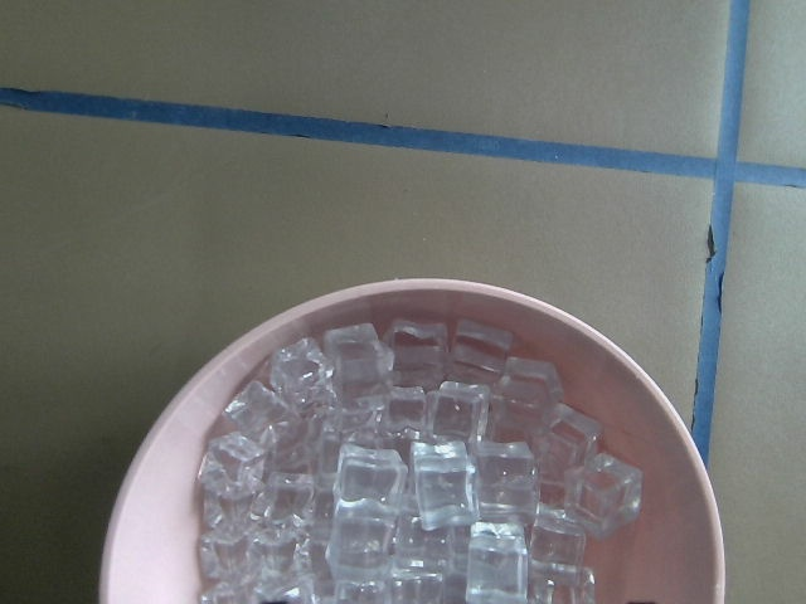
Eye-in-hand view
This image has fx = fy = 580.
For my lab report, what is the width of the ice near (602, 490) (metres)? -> 0.028 metres
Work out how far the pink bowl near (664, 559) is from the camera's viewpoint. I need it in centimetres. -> 21.8 centimetres
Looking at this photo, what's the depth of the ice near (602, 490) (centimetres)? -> 23.1 centimetres
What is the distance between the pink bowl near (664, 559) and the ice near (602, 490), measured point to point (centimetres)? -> 3.2 centimetres
